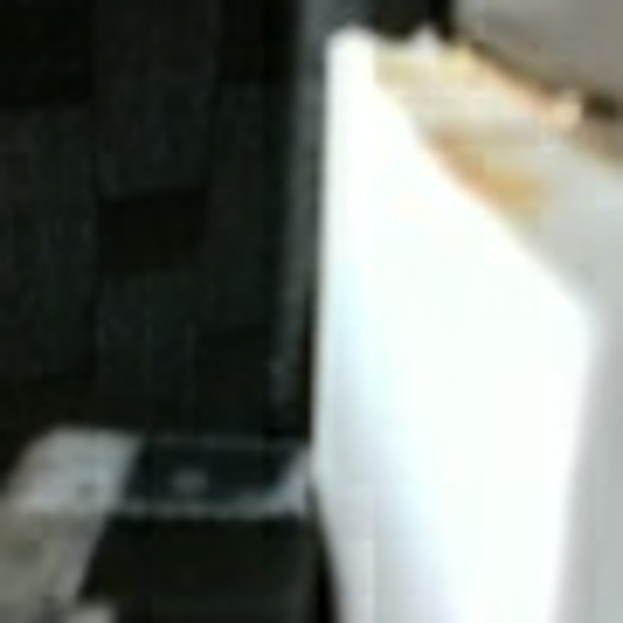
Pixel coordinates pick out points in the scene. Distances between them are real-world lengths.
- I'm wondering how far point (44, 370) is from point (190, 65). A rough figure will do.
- Just about 10 cm.
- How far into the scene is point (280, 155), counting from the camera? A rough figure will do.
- 33 cm.
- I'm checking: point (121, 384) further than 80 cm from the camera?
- No.
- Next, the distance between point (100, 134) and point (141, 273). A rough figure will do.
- Best guess: 5 cm.
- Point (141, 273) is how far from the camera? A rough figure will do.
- It's about 33 cm away.
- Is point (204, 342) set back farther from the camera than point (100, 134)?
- Yes.
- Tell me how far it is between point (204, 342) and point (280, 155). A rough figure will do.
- ~7 cm
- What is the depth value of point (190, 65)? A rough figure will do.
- Maybe 30 cm.
